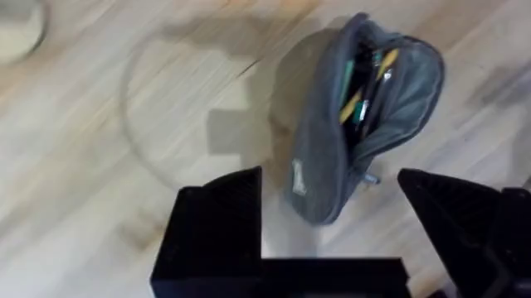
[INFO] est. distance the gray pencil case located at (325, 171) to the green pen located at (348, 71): 10.5 cm.
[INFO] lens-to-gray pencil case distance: 29.8 cm.
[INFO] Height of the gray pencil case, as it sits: 8.9 cm.
